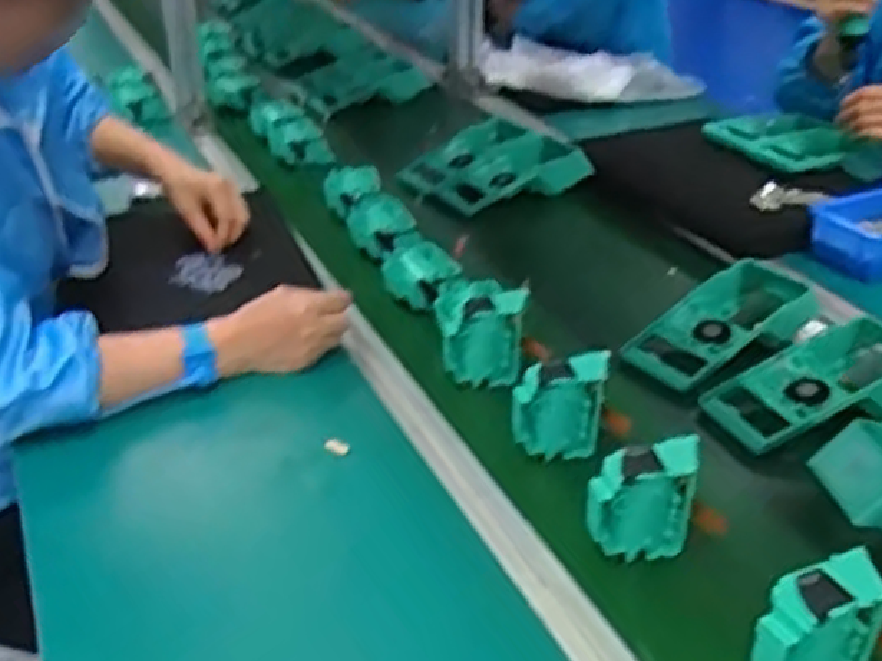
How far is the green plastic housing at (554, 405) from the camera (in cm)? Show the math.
Edge pixels: (569, 356), (568, 460)
Physical span ≈ 8.1 cm
Span in the image = √((569 - 568)² + (460 - 356)²) = 104 px
Focal length ≈ 980 px
Distance = focal length · physical span / span in the image = 980 · 8.1 / 104 = 76.3 cm
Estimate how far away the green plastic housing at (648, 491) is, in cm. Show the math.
Edge pixels: (633, 445), (633, 562)
Physical span ≈ 7.9 cm
Span in the image = 562 - 445 = 117 px
Distance = focal length · physical span / span in the image = 980 · 7.9 / 117 = 66.2 cm
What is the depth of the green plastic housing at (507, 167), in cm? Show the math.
Edge pixels: (408, 188), (575, 147)
Physical span ≈ 22.1 cm
Span in the image = √((575 - 408)² + (188 - 147)²) = 172 px
Distance = focal length · physical span / span in the image = 980 · 22.1 / 172 = 125.9 cm
